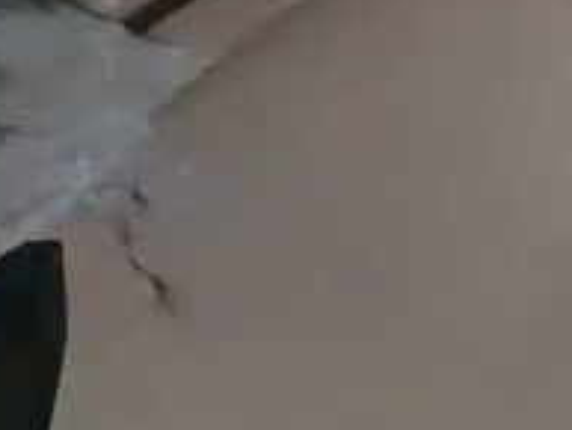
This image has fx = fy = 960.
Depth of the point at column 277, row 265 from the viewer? approx. 8.4 in
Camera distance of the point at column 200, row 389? approx. 8.5 in
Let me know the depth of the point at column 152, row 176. approx. 8.4 in
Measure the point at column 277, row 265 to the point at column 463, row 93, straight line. approx. 2.2 in
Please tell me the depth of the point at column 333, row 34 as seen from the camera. approx. 8.2 in
